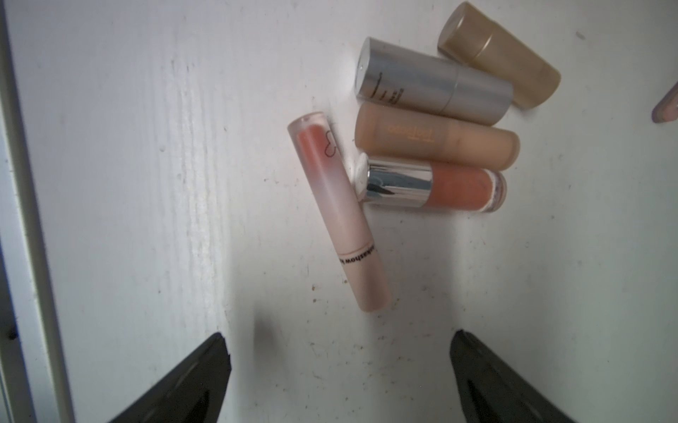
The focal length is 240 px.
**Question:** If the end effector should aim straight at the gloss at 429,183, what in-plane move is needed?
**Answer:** 4.1 cm right; 4.8 cm up.

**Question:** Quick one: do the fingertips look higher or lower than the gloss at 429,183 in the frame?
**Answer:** Lower.

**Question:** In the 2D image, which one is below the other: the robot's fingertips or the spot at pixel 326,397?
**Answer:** The spot at pixel 326,397.

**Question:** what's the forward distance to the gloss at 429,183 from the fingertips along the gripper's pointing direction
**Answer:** 4.3 cm.

